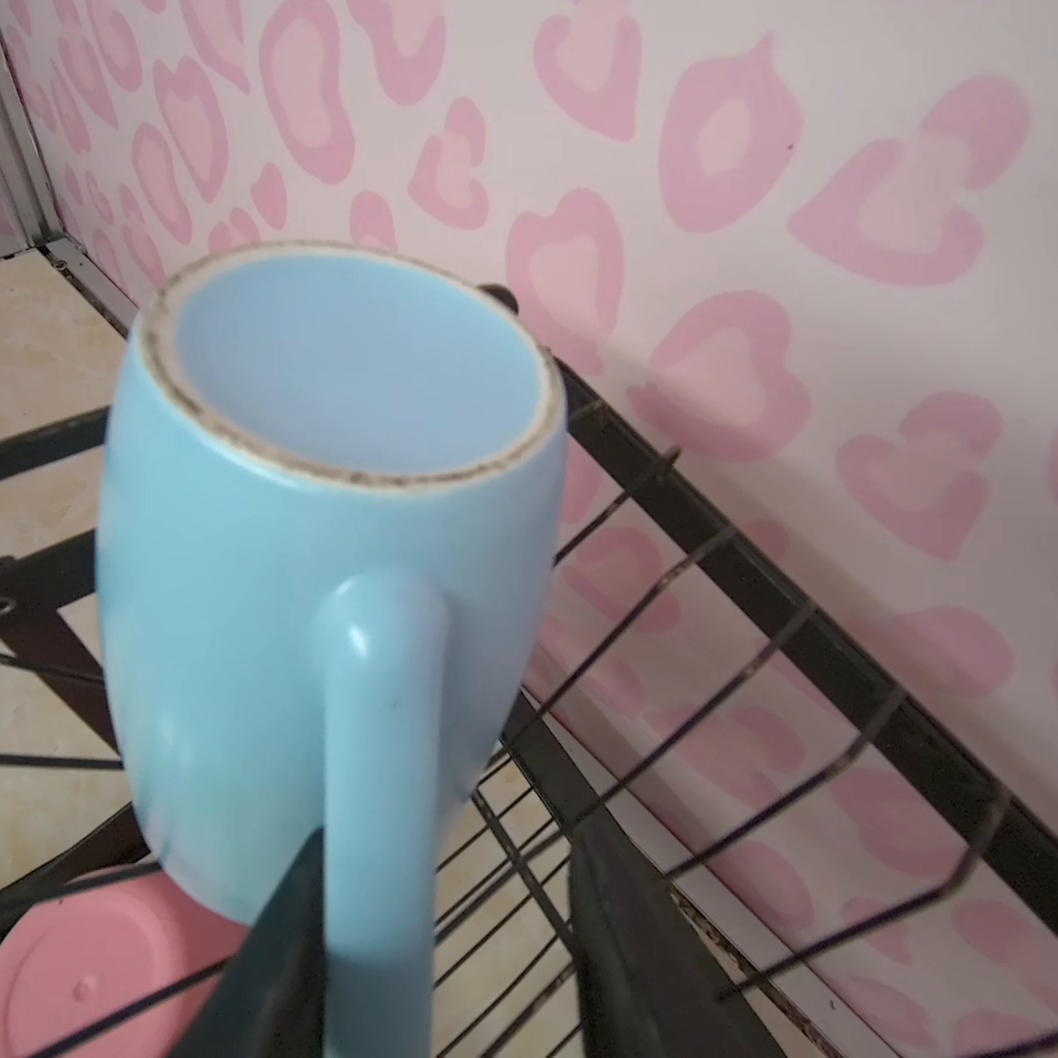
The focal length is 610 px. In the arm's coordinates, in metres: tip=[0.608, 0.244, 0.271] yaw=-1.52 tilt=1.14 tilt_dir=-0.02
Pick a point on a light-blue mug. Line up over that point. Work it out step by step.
Light-blue mug: pixel (329, 532)
Going straight down, the gripper lands at: (444, 864)
Error right in the picture ≈ -0.020 m
Error up in the picture ≈ 0.021 m
Picture right, in the arm's axes = (cos(yaw), sin(yaw)) = (cos(-1.52), sin(-1.52)) = (0.051, -0.999)
Picture up, in the arm's axes = (-sin(yaw), cos(yaw)) = (0.999, 0.051)
Move = error right * picture right + error up * picture up = -0.020 * (0.051, -0.999) + 0.021 * (0.999, 0.051) = (0.020, 0.021) m
Goal = tip + move = (0.608, 0.244) + (0.020, 0.021) = (0.628, 0.265) m
Length of the move = sqrt(0.020^2 + 0.021^2) = 0.029 m
Lined up before the move (within 0.02 m)? 0.029 >= 0.02, so no
